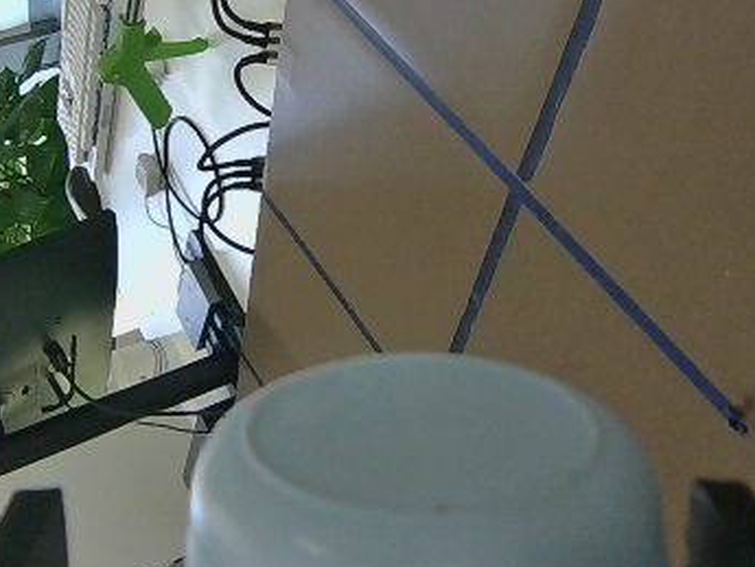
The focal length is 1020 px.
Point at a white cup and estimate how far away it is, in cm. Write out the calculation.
Pixel: (405, 511)
Edges: (193, 510), (659, 510)
Size in pixels = 659 − 193 = 466 px
Real size ≈ 6.0 cm
Distance from the camera = focal length × real size / size in pixels = 1020 × 6.0 / 466 = 13.1 cm
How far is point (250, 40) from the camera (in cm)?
83.0
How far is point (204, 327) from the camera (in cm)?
125.6
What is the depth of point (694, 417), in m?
0.48
